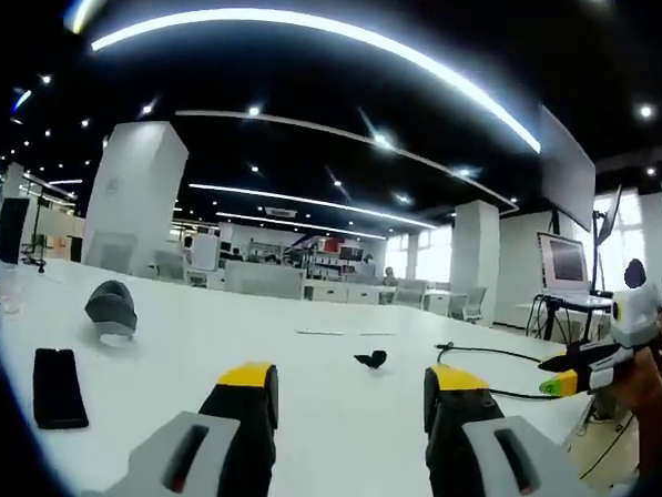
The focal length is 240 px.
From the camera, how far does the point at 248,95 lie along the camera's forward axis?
2156mm

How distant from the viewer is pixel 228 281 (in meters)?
1.131

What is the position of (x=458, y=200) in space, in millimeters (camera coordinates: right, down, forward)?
(2695, -1051, 4394)

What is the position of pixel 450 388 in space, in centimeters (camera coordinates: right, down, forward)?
(4.7, 5.6, 7.3)

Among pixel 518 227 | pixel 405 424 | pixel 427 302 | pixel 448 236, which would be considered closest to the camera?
pixel 405 424

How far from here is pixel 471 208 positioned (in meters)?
4.074

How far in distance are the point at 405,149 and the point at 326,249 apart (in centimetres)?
293.3

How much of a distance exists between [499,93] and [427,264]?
4504 millimetres

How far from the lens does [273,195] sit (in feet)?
16.755

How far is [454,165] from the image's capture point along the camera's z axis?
10.300ft

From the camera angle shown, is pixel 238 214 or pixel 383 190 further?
pixel 238 214

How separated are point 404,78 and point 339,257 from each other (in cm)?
393.4

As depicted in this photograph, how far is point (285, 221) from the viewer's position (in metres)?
5.483

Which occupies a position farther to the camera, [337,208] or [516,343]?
[337,208]

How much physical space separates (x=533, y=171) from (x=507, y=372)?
3945 millimetres

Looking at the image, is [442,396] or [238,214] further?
[238,214]

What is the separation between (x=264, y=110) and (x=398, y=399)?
3019mm

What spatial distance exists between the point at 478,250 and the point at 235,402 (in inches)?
182.57

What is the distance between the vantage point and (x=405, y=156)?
332.8 centimetres

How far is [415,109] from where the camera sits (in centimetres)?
218.9

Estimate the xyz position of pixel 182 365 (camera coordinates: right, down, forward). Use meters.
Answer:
(-0.221, 0.167, 0.261)

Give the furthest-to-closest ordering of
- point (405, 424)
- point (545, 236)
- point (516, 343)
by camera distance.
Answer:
point (545, 236) > point (516, 343) > point (405, 424)

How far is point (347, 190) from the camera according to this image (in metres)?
4.840
